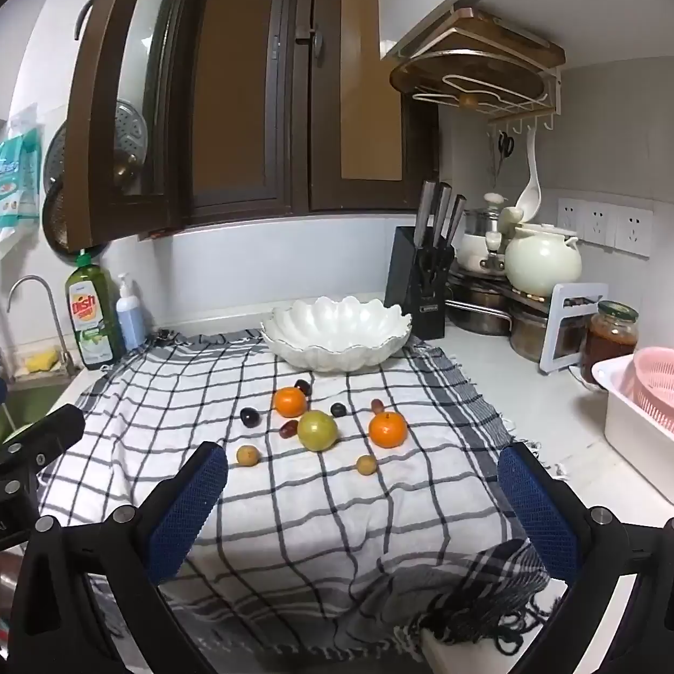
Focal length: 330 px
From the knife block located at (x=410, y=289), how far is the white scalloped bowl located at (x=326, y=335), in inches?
7.9
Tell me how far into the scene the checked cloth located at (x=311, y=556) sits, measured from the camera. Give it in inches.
10.6
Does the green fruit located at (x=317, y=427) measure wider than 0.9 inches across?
Yes
